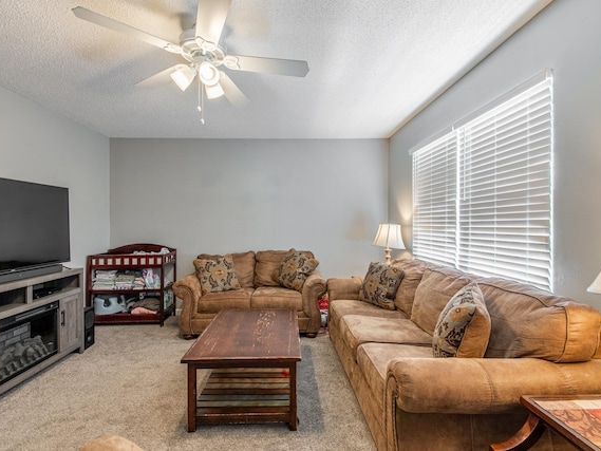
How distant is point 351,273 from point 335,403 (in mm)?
2454

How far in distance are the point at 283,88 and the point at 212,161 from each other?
200 centimetres

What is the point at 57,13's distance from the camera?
1.82 metres

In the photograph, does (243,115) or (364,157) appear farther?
(364,157)

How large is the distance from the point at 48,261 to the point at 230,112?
2289 millimetres

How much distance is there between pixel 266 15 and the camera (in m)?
1.86

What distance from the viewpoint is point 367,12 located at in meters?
1.83

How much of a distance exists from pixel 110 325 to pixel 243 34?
12.1 ft

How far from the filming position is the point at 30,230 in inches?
105

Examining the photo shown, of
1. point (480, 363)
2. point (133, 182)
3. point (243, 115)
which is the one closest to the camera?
point (480, 363)

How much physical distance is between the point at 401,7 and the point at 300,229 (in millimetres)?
3065

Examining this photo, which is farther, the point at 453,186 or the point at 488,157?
the point at 453,186

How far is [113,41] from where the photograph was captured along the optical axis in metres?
2.10

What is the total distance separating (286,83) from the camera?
2748 mm

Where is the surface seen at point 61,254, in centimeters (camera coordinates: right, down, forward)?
(-231, 28, 301)

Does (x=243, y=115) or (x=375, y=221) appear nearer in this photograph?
(x=243, y=115)

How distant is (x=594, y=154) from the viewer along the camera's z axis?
158 cm

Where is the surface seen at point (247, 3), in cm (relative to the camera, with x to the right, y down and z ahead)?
(-30, -124, 176)

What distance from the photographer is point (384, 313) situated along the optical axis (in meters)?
2.84

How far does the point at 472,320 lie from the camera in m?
1.58

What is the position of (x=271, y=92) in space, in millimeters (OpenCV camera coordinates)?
(-266, -1233, 2916)

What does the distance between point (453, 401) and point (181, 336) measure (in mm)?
3010

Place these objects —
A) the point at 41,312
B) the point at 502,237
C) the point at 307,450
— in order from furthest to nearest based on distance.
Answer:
the point at 41,312
the point at 502,237
the point at 307,450
